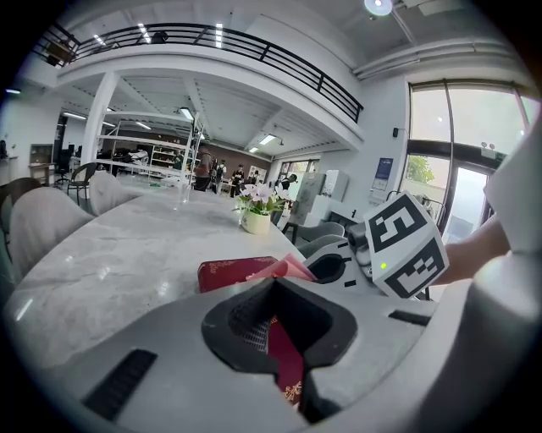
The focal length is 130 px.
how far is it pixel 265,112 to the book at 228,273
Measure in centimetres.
~357.1 cm
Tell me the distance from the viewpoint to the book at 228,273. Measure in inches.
~7.6 in
